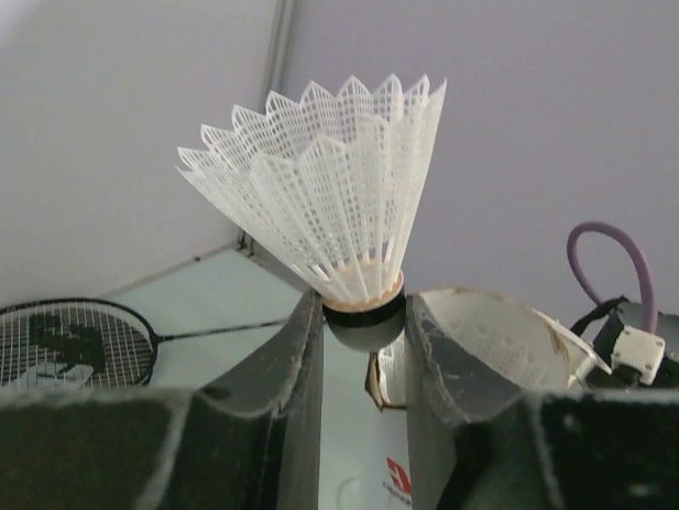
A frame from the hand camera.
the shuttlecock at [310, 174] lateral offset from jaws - left 0.013 metres
